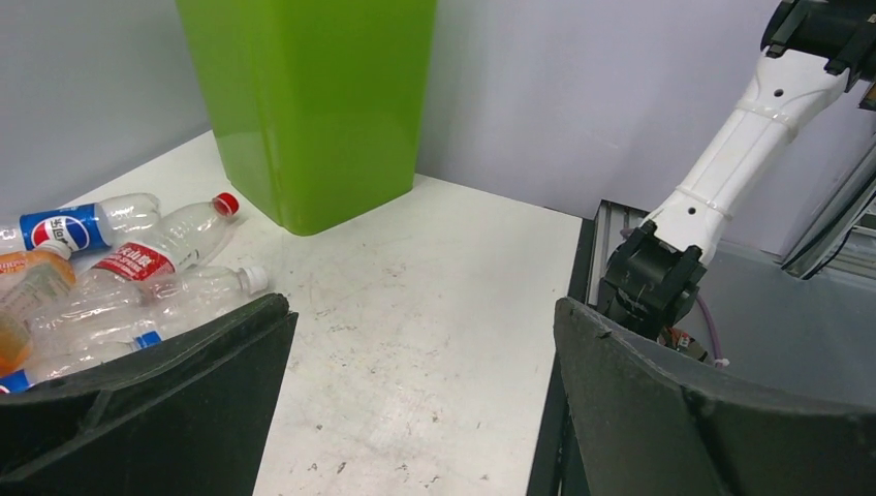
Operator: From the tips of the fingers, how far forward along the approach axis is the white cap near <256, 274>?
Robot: 22.3 cm.
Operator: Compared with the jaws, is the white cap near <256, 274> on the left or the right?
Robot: Left.
